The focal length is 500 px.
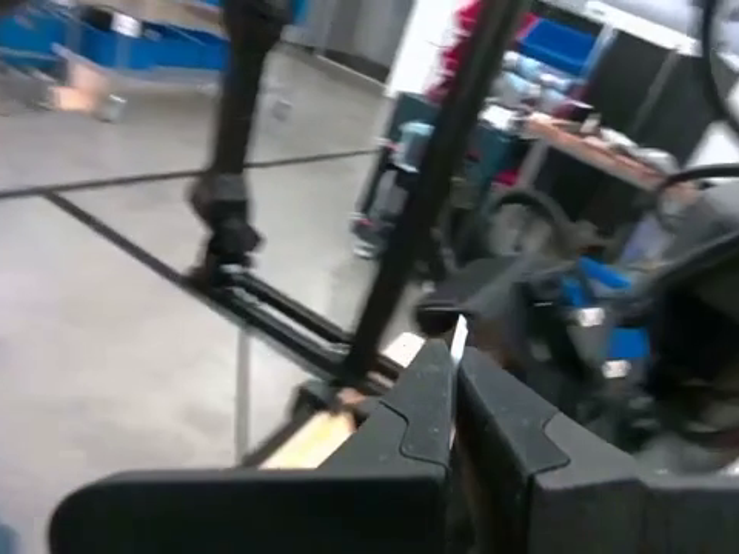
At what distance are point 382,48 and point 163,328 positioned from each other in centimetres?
489.0

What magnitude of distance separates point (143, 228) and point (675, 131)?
341.1 centimetres

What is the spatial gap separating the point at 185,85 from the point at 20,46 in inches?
49.36

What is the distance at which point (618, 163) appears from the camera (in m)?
1.978

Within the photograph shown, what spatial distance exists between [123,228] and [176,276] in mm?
408

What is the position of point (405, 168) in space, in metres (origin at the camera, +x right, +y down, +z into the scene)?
(0.179, -0.527, 2.424)

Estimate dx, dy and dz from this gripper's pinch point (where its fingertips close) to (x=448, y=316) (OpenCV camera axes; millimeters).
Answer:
(8, -6, 57)

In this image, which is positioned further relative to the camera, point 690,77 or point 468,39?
point 690,77

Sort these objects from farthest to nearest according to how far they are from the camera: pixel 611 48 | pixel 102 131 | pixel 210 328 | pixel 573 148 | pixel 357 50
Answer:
pixel 357 50
pixel 611 48
pixel 102 131
pixel 573 148
pixel 210 328

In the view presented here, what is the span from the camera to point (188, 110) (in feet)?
13.135

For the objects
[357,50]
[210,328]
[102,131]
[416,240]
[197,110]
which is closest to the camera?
[416,240]

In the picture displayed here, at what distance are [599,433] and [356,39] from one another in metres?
6.213

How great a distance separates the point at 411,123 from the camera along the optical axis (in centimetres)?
232.3

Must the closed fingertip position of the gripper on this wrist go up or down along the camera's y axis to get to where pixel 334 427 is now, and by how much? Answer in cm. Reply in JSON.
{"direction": "down", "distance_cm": 15.1}

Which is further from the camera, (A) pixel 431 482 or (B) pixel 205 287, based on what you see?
(B) pixel 205 287

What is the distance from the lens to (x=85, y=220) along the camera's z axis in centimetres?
220.2

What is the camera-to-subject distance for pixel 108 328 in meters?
1.685

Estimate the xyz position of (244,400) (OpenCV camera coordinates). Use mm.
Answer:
(-387, 385, 1575)

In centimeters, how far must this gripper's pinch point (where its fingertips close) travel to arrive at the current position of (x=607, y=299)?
7.3

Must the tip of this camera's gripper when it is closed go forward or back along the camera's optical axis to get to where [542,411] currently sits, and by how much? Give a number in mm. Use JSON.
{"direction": "back", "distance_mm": 36}

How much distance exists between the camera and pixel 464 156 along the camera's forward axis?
49.3 centimetres

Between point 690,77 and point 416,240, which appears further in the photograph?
point 690,77

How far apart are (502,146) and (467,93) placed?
1852 millimetres

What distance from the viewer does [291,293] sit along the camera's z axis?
2.161m

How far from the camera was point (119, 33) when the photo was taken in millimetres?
3255

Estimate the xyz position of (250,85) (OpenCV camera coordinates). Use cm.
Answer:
(-13.6, -22.1, 58.5)

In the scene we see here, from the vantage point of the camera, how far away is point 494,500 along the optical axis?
0.072m
